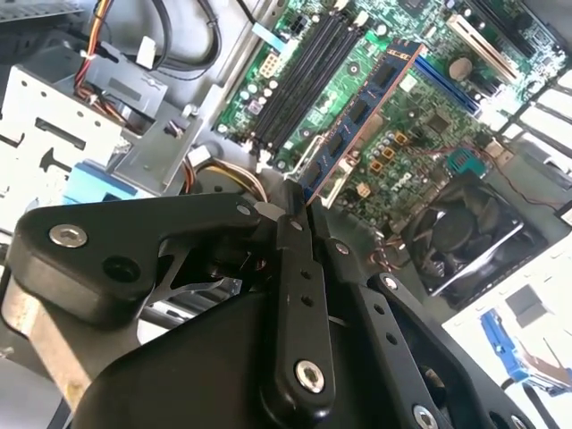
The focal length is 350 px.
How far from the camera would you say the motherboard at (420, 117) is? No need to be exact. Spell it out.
thirty-five centimetres
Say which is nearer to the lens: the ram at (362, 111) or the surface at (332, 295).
the surface at (332, 295)
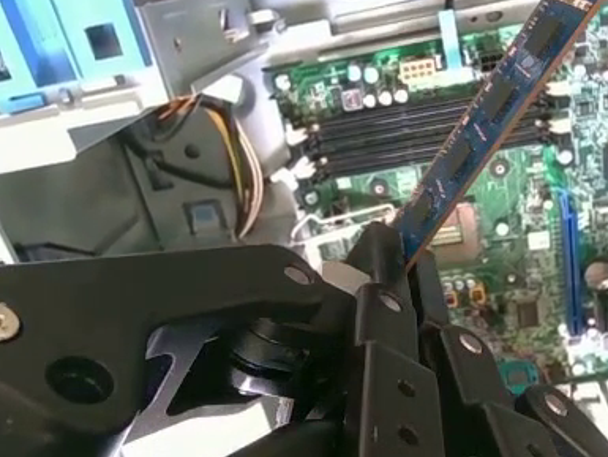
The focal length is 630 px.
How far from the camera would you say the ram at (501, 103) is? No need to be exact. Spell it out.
thirteen centimetres
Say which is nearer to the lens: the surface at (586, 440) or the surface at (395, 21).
the surface at (586, 440)
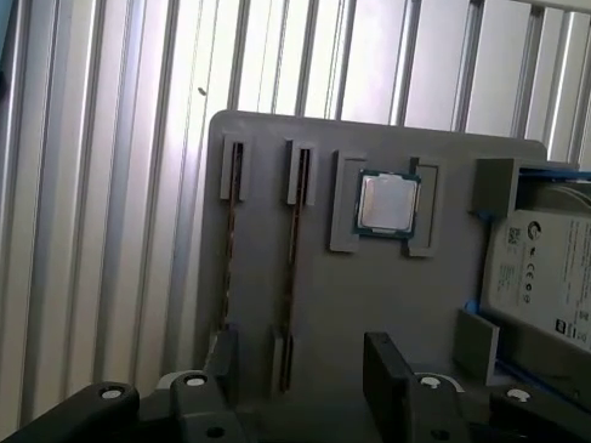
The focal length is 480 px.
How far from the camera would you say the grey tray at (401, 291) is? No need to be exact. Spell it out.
thirty centimetres
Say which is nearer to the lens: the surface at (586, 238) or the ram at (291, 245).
the surface at (586, 238)
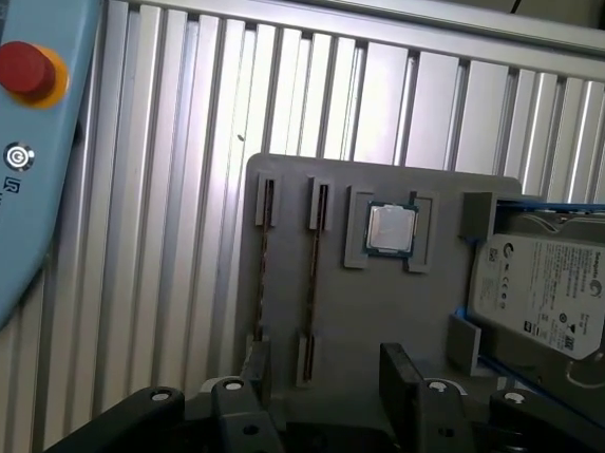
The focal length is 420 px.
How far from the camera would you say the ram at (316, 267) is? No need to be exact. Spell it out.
thirty centimetres
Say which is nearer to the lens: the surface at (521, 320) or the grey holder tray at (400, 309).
the surface at (521, 320)
